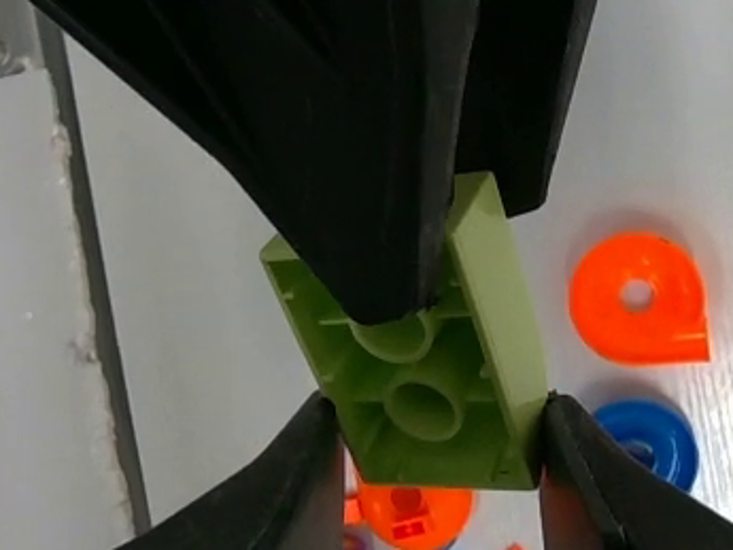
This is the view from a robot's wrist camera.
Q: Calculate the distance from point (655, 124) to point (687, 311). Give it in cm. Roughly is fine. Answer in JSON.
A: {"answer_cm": 7}
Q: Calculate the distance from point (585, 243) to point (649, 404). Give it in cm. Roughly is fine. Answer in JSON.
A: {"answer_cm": 6}
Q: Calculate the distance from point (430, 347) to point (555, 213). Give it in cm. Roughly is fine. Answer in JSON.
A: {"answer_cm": 20}
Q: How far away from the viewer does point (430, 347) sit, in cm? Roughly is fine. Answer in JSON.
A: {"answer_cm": 13}
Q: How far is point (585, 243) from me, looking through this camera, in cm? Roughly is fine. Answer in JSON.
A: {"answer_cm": 31}
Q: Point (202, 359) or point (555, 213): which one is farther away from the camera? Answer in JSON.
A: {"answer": "point (202, 359)"}
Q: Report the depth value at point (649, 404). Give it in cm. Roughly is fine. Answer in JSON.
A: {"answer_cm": 29}
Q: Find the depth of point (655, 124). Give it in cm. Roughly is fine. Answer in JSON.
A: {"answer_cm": 30}
